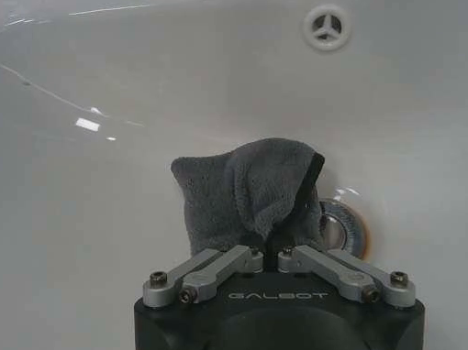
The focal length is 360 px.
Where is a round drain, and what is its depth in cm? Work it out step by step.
Location: (327, 24)
Edge pixels: (303, 27), (350, 27)
Apparent size = 350 − 303 = 47 px
Real size ≈ 2.8 cm
Distance = focal length × real size ÷ apparent size = 360 × 2.8 ÷ 47 = 21.4 cm
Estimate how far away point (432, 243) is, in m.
0.217
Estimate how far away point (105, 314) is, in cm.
23.3
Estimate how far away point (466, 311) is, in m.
0.192
